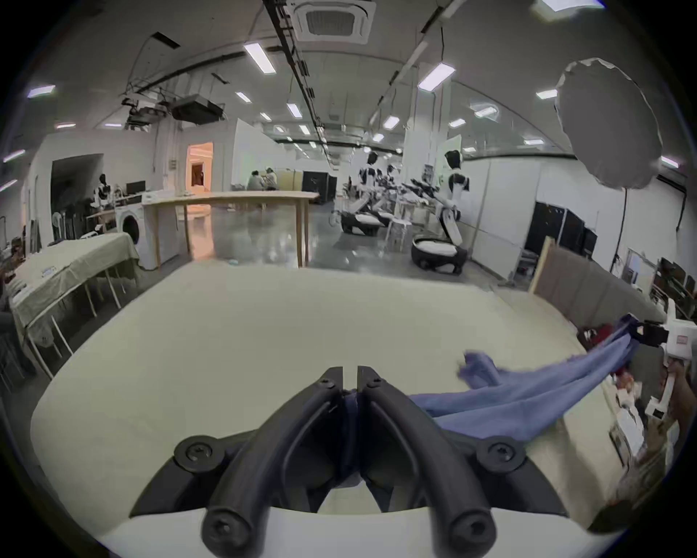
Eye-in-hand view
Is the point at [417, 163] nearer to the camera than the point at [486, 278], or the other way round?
The point at [486, 278].
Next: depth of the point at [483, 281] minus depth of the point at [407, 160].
-8.6 feet.
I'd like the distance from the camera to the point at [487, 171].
8.3 feet.
